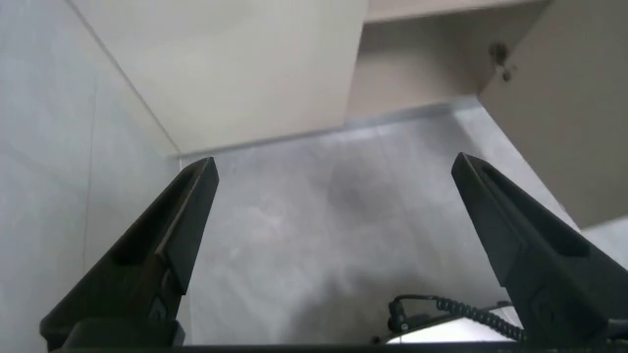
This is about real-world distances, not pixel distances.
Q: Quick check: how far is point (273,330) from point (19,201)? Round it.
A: around 53 centimetres
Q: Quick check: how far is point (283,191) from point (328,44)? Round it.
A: around 40 centimetres
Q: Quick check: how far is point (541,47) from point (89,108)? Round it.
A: around 81 centimetres
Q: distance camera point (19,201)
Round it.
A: around 30 centimetres
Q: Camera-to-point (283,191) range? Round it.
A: around 84 centimetres
